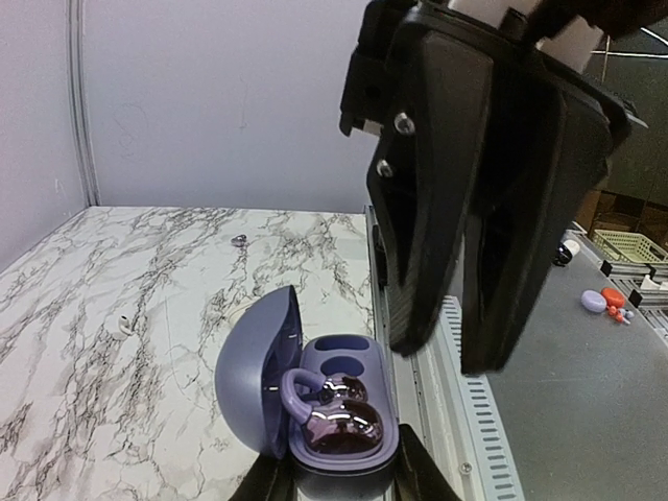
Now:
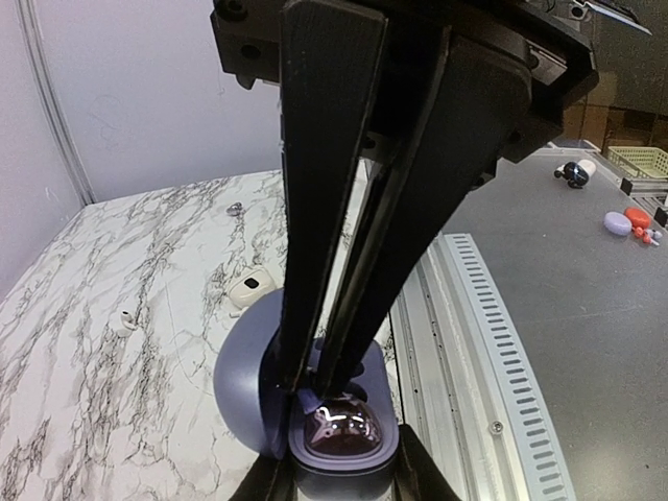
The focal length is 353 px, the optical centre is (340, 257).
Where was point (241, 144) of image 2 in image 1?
[252, 179]
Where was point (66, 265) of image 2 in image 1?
[64, 259]
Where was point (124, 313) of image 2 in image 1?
[123, 318]
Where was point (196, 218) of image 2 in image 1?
[201, 242]
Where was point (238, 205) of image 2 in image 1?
[243, 237]
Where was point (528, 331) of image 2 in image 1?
[501, 388]
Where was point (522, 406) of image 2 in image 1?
[490, 453]
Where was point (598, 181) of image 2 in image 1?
[580, 261]
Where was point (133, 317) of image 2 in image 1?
[130, 323]
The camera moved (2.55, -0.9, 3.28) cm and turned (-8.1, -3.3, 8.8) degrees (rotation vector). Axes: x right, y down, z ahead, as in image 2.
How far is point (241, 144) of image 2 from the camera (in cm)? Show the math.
Match in image 1: (252, 179)
Lens distortion: too large to triangulate
Depth ≈ 71.4 cm
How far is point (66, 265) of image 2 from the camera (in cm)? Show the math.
Match in image 1: (64, 259)
Lens distortion: too large to triangulate
Depth ≈ 51.8 cm
